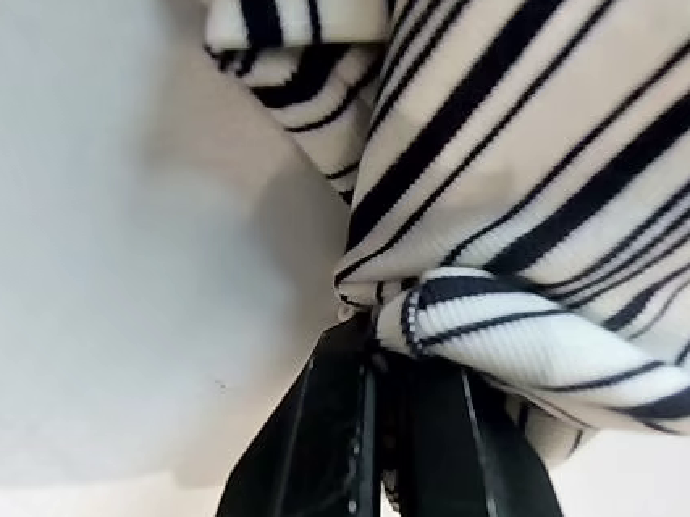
[request] From where the camera is, is the surface at (614, 378) the more distant one compared to the surface at (126, 188)? Answer yes or no.
[reply] no
[request] Checking: how far is the surface at (566, 448) from my camera right now? Reply in plain English.
[reply] From the lens, the surface at (566, 448) is about 0.067 m away.
[request] Depth estimate for the surface at (613, 330), please. Reply in plain English.
[reply] The distance from the camera to the surface at (613, 330) is 0.067 m.
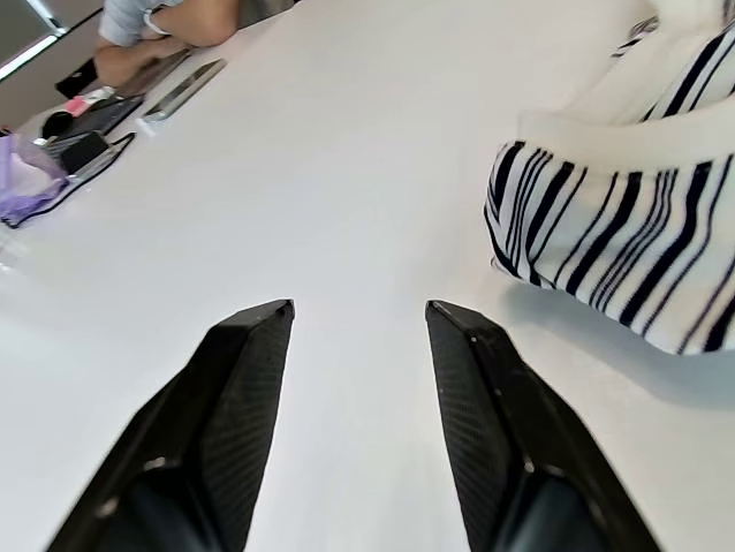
[request] From where the camera is, is the surface at (257, 475) the more distant one compared to the surface at (195, 93)? Answer yes or no.
[reply] no
[request] Checking: how far is the surface at (44, 206) from my camera right now? Reply in plain English.
[reply] From the lens, the surface at (44, 206) is about 0.532 m away.
[request] Depth estimate for the surface at (551, 248), please. Reply in plain English.
[reply] The distance from the camera to the surface at (551, 248) is 0.132 m.
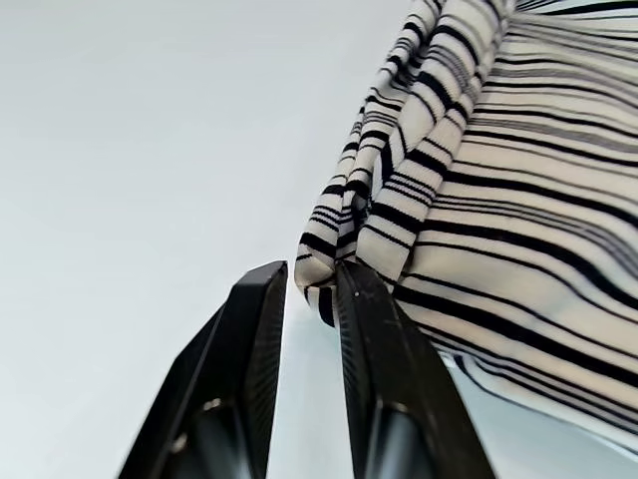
[request] From where the camera is, is the surface at (303, 241) the more distant one compared to the surface at (432, 346)? Answer yes or no.
[reply] yes
[request] Checking: how far is the surface at (396, 198) from my camera right now? Reply in plain English.
[reply] From the lens, the surface at (396, 198) is about 0.103 m away.
[request] Depth estimate for the surface at (439, 195), please. Reply in plain English.
[reply] The distance from the camera to the surface at (439, 195) is 0.115 m.
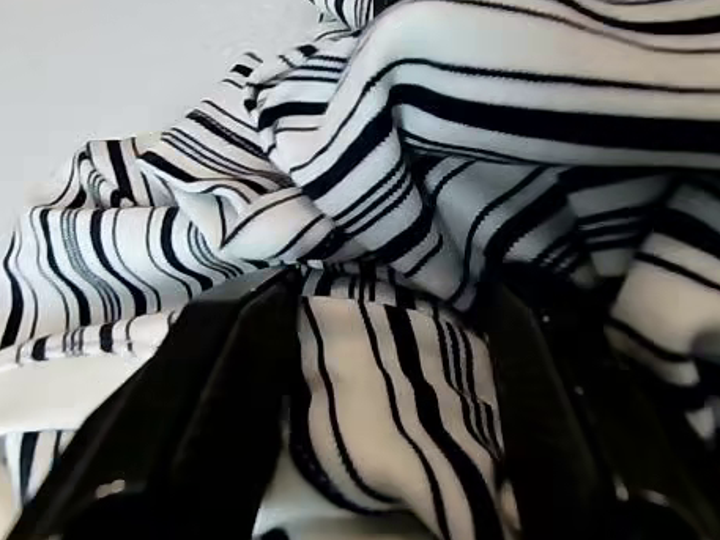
[request] From where the camera is, is the surface at (378, 532) the more distant one compared to the surface at (35, 329)? Answer yes or no.
[reply] no
[request] Checking: how far is the surface at (555, 229) from my camera right now? Reply in plain English.
[reply] From the lens, the surface at (555, 229) is about 0.079 m away.
[request] Depth estimate for the surface at (427, 101), please. Reply in plain English.
[reply] The distance from the camera to the surface at (427, 101) is 0.082 m.
